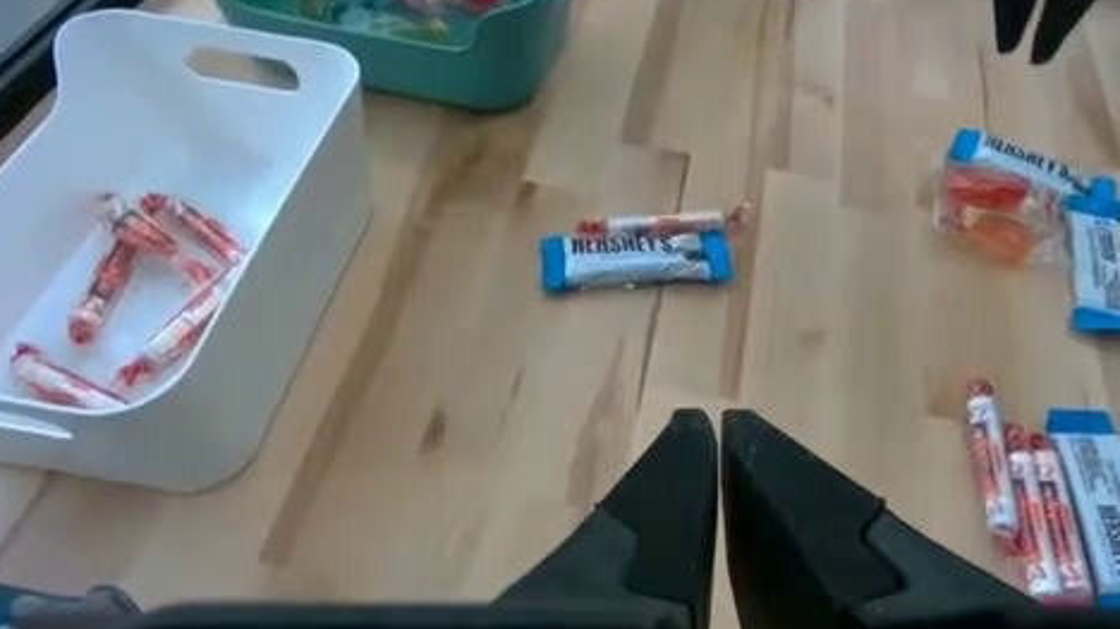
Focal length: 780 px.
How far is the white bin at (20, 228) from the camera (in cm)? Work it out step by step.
Real size ≈ 20.2 cm
Edge pixels: (23, 464), (230, 28)
Size in pixels = sqrt((230 - 23)^2 + (464 - 28)^2) = 483 px
Depth = focal length * real size / size in pixels = 780 * 20.2 / 483 = 32.6 cm
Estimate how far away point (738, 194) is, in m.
0.430
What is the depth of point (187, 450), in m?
0.276
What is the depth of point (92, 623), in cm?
25.6
